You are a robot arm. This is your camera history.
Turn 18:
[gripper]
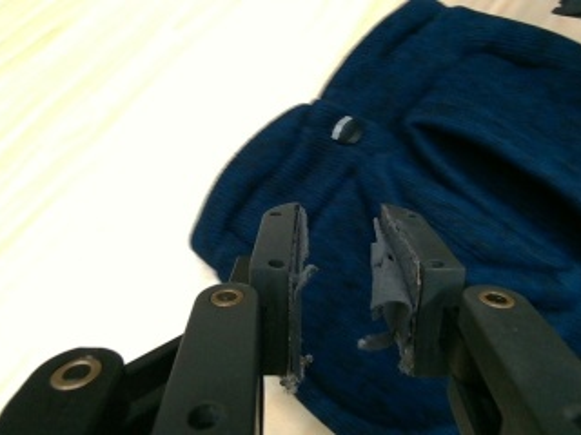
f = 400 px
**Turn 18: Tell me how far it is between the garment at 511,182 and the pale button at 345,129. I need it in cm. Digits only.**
7.4

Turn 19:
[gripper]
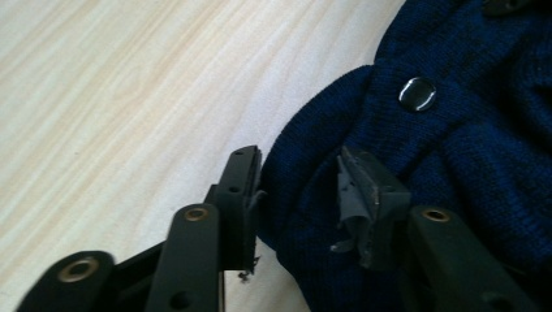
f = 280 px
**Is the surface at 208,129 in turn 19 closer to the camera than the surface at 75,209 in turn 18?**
Yes

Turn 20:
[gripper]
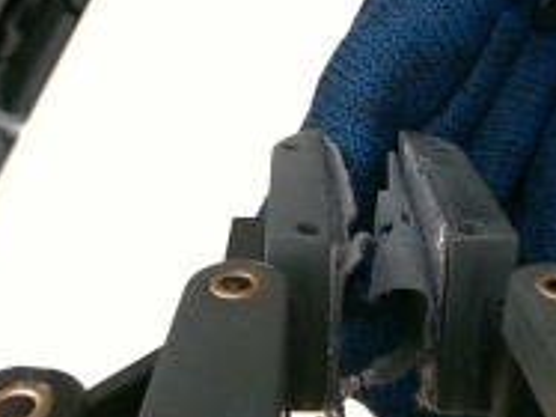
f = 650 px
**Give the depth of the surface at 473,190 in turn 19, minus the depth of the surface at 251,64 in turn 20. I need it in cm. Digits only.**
-26.4

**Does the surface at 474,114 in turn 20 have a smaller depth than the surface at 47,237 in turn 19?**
Yes

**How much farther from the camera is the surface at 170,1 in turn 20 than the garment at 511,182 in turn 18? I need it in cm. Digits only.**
25.5

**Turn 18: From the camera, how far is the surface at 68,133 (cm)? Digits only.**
20.9

